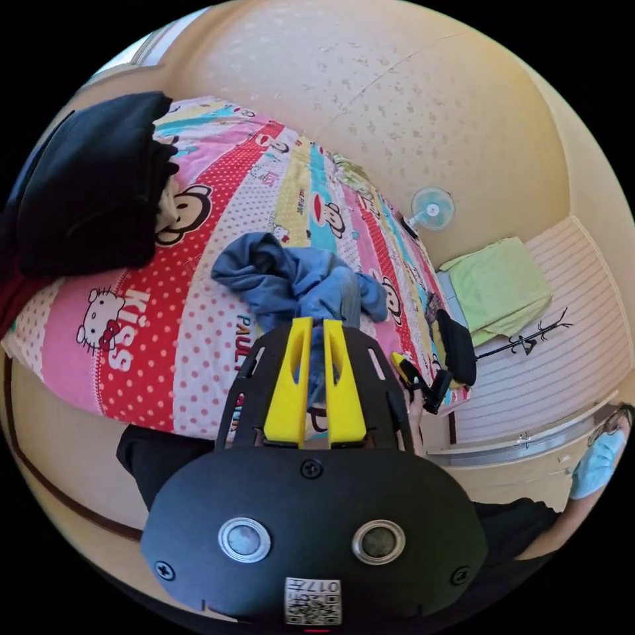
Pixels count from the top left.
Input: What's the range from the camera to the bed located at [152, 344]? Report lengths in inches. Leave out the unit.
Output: 6.4
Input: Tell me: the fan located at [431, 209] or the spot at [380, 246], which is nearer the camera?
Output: spot at [380, 246]
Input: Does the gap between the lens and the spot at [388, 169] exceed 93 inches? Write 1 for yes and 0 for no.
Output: 0
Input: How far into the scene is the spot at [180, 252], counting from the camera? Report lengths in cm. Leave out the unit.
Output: 22.4
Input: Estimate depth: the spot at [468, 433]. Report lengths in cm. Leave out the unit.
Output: 152.9
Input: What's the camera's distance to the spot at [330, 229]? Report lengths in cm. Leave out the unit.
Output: 53.1
